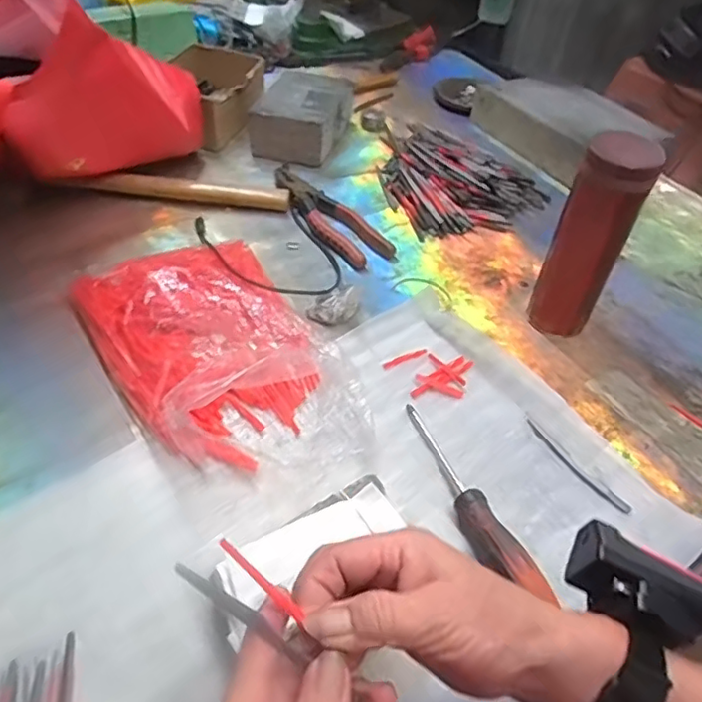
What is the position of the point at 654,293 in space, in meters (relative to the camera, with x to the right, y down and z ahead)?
(0.326, -0.061, 0.649)

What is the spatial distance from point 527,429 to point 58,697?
380 mm

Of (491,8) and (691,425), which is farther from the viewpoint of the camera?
(491,8)

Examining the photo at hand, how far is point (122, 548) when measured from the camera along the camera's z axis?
0.414 meters

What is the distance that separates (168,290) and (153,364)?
0.074 meters

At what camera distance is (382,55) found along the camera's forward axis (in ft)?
3.502

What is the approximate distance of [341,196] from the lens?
0.751 metres

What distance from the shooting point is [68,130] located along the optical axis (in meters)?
0.588

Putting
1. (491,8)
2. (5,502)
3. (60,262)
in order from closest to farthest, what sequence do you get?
(5,502)
(60,262)
(491,8)

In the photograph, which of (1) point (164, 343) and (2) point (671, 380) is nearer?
(1) point (164, 343)

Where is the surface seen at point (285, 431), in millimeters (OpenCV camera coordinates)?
(-52, 64, 485)

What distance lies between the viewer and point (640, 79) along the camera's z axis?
4.682 ft

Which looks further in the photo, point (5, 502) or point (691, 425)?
point (691, 425)

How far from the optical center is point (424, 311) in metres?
0.590

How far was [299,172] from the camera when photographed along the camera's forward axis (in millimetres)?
775

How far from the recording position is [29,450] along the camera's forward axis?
462 millimetres

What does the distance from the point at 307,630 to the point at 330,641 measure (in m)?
0.010

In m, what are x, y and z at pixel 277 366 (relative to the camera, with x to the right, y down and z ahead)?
(-0.057, 0.012, 0.471)

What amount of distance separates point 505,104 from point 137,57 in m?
0.495

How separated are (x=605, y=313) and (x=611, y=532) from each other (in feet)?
1.200

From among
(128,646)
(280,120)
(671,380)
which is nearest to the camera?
(128,646)

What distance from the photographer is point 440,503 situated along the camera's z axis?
452 mm

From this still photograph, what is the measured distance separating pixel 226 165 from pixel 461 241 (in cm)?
32.0
